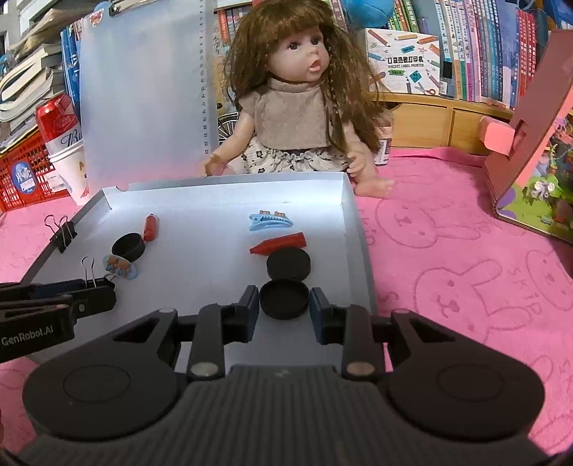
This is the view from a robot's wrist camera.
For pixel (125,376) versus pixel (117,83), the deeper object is pixel (117,83).
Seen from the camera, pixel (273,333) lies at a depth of 16 cm.
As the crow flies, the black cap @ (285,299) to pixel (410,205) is 18 cm.
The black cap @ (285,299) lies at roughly 16 cm from the camera.
